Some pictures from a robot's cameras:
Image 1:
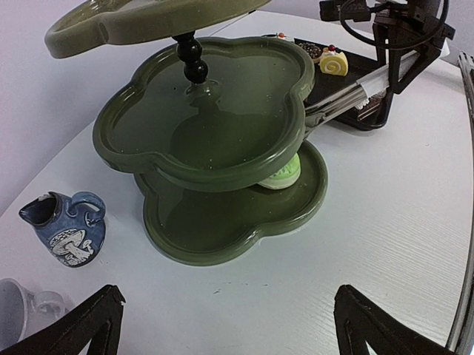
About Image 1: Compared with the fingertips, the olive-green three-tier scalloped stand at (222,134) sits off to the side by 0.6 centimeters to the left.
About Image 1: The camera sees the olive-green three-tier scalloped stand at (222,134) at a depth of 21.1 centimeters.
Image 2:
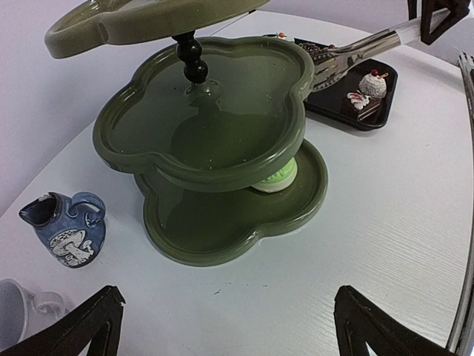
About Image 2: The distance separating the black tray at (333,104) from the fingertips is 40.7 centimeters.
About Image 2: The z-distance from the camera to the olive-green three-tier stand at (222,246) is 28.1 centimeters.
